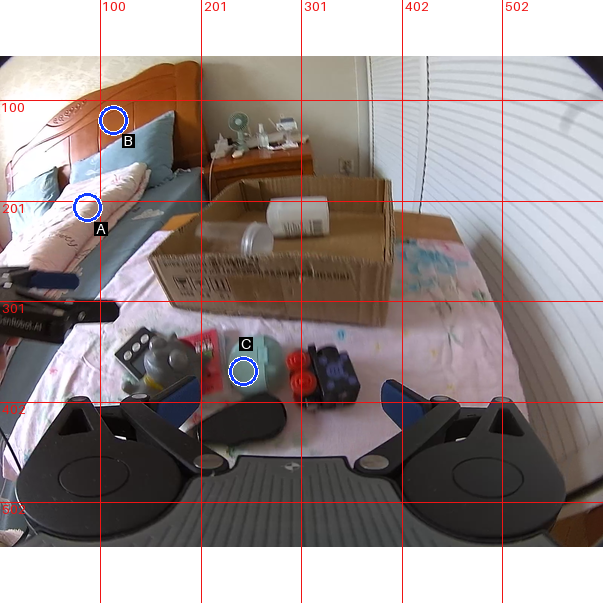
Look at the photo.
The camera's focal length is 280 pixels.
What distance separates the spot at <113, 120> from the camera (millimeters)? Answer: 1008 millimeters
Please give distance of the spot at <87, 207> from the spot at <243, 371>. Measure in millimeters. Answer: 920 millimeters
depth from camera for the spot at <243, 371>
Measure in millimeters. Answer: 231 millimeters
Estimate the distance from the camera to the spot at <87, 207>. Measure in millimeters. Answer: 723 millimeters
